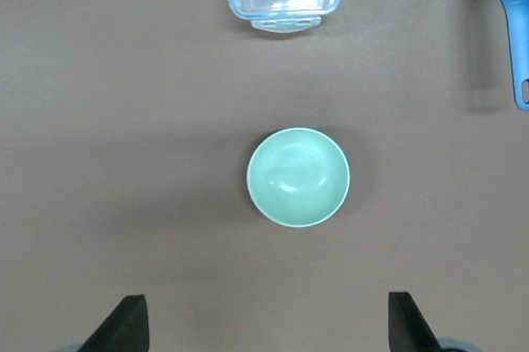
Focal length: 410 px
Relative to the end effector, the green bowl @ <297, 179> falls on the right.
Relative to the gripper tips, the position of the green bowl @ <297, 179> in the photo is higher.
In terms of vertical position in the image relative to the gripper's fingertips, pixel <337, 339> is further down.
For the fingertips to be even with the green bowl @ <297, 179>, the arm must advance 0.42 m.
